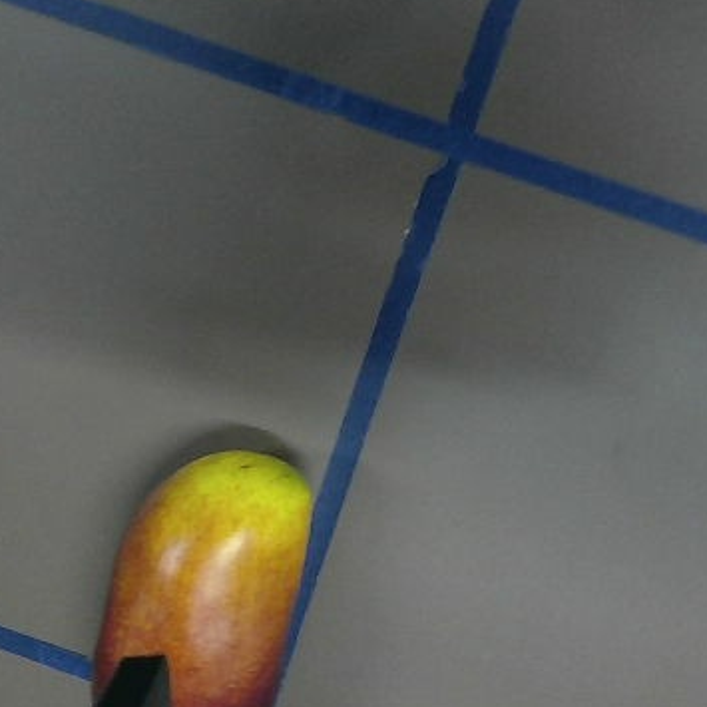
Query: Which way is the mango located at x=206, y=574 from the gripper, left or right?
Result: Left
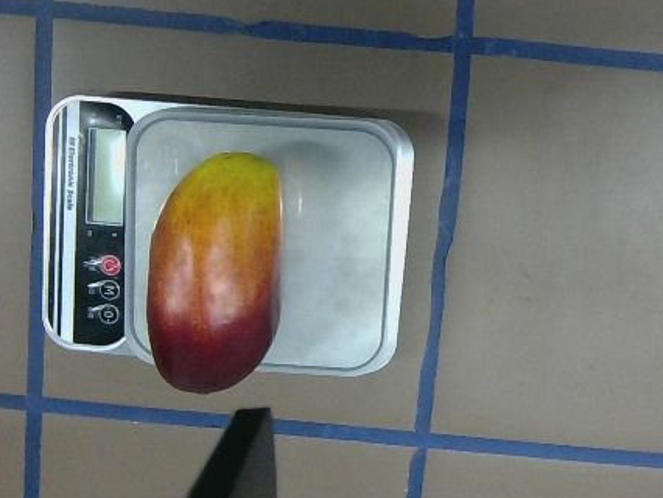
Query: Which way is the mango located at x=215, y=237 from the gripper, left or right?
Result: Left
